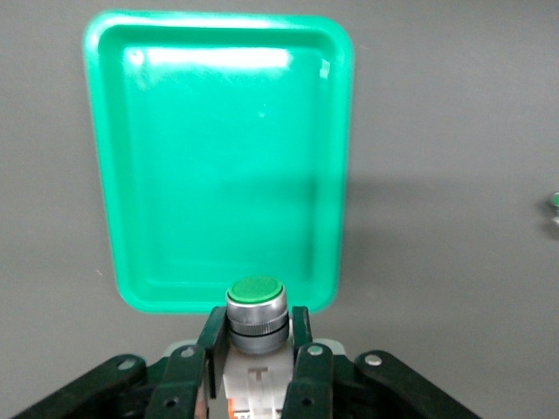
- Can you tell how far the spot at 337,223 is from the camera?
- It's 0.388 meters away.
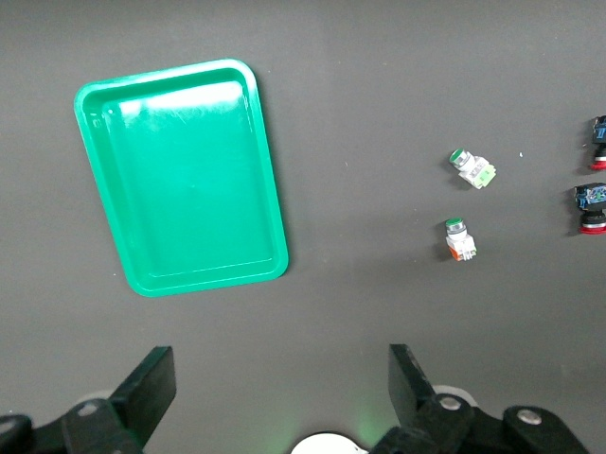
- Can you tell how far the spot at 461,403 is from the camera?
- It's 0.104 meters away.
